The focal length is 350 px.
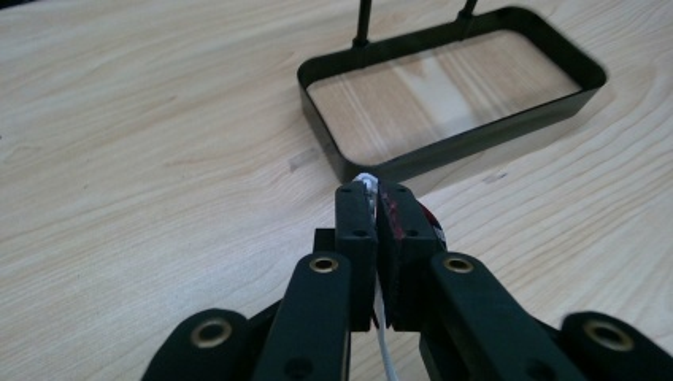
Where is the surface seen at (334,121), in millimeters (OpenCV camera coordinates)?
(-2, -47, 234)

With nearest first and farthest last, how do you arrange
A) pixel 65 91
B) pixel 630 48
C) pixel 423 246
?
1. pixel 423 246
2. pixel 65 91
3. pixel 630 48

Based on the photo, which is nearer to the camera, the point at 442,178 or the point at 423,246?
the point at 423,246

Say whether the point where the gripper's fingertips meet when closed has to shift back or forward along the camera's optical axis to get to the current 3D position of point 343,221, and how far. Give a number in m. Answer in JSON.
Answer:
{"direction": "back", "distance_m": 0.027}

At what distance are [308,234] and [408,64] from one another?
6.14 inches

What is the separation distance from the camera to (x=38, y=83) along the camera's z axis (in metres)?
0.257

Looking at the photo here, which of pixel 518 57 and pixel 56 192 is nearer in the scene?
pixel 56 192

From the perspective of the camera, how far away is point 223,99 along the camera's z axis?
0.254 m

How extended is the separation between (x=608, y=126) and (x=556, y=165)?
6.2cm

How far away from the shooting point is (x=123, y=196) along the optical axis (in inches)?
8.27

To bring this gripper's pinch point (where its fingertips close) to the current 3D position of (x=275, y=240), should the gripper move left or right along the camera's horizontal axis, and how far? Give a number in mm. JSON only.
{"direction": "left", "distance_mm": 45}

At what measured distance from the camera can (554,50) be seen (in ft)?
0.867

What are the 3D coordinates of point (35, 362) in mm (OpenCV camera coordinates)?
(-143, 82, 163)

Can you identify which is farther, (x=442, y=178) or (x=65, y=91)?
(x=65, y=91)

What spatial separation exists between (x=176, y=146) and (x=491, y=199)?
0.682 ft

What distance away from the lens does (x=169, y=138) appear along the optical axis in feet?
0.766

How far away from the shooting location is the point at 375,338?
17.3cm

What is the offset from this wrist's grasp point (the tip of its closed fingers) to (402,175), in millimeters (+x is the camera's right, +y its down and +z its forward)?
(31, -17, 100)

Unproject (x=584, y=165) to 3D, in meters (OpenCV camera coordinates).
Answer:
(0.167, -0.017, 0.230)

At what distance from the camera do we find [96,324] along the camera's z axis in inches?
6.80

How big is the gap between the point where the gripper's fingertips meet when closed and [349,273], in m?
0.046

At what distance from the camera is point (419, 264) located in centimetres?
7.8

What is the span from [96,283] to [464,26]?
304mm

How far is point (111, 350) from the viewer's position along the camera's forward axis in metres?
0.167

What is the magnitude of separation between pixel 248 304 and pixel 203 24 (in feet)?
0.806

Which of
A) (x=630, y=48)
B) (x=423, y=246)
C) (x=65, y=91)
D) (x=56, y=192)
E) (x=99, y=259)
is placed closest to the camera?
(x=423, y=246)

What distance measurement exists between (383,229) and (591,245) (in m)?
0.177
